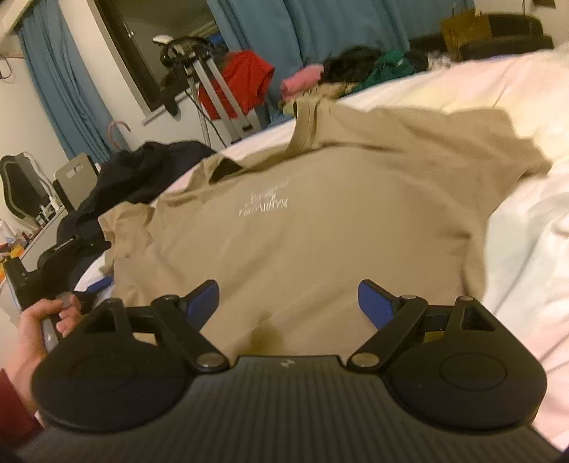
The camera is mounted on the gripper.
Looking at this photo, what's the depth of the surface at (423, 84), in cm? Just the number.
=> 43.3
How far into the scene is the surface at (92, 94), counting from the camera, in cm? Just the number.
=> 134.8
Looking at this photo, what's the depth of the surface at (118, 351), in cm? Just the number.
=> 4.8
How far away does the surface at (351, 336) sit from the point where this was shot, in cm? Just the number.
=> 16.3
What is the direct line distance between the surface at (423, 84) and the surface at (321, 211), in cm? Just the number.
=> 39.3
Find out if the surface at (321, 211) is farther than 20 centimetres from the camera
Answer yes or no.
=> yes
